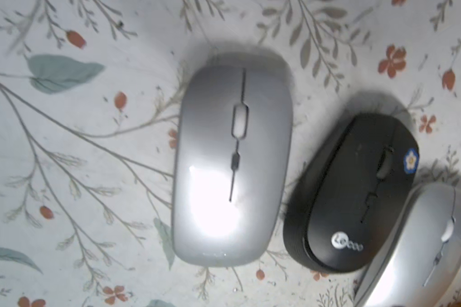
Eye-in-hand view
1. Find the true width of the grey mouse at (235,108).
Somewhere near 2.1 inches.
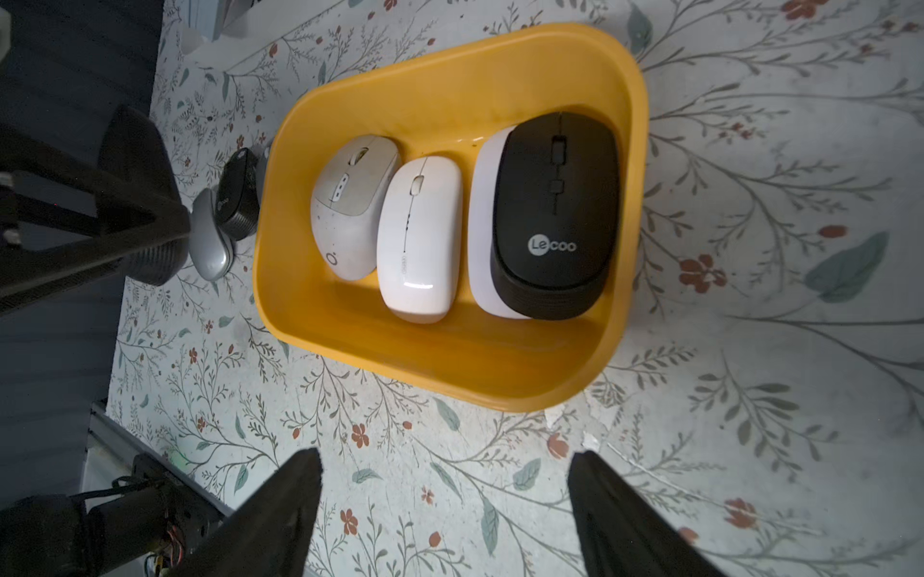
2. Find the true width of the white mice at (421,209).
Somewhere near 2.3 inches.
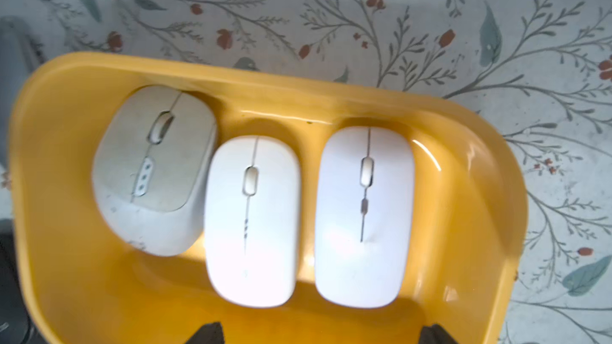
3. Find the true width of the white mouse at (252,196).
Somewhere near 2.2 inches.
